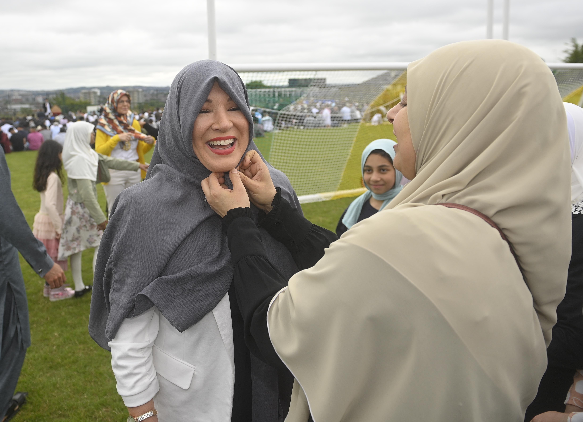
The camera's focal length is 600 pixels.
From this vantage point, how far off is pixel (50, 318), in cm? 386.6 cm, roughly.
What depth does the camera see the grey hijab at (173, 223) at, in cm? That's 156.4 cm.
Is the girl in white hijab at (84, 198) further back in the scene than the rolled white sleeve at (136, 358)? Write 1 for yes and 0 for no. 1
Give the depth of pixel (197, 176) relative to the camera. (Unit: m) 1.654 m or so.
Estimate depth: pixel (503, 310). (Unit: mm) 1187 mm or so.
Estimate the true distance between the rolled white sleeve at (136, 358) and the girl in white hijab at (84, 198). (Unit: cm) About 261.5 cm, straight-line.
